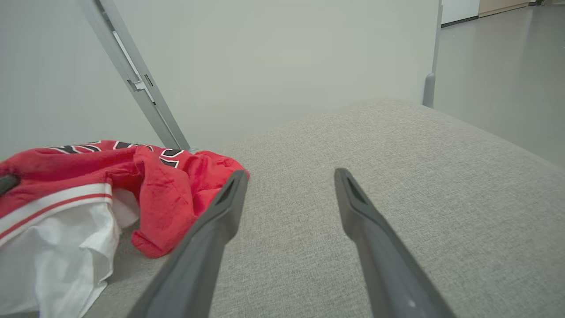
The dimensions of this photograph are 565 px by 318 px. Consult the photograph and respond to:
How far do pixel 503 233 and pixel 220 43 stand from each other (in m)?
0.694

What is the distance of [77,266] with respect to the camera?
181 millimetres

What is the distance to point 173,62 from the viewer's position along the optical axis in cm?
61.8

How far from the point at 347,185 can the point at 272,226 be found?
148mm

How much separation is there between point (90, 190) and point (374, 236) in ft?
0.795

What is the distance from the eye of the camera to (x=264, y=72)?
0.681 meters

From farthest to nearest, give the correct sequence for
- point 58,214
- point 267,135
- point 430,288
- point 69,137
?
point 69,137 → point 267,135 → point 58,214 → point 430,288

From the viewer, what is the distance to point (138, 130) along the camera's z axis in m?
0.691

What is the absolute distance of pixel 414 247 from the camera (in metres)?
0.176

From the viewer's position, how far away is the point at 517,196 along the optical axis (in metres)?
0.190

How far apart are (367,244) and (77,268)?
244 mm

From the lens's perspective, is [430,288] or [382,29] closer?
[430,288]

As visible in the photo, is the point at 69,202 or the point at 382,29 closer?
the point at 69,202

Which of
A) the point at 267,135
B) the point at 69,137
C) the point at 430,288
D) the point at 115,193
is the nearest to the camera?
the point at 430,288

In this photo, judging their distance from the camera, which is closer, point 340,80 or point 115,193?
point 115,193

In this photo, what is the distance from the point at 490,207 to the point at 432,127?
0.158 metres

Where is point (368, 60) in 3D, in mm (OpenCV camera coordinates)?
(297, -335, 736)

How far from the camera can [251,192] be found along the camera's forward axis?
0.899 feet

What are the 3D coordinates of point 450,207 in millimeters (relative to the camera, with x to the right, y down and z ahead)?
(157, 45, 199)

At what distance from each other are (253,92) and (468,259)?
66.1 cm

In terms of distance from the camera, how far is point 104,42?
0.561 metres

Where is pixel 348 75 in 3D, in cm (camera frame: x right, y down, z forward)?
(22.9, -28.7, 74.5)

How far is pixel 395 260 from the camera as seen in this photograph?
0.207 feet
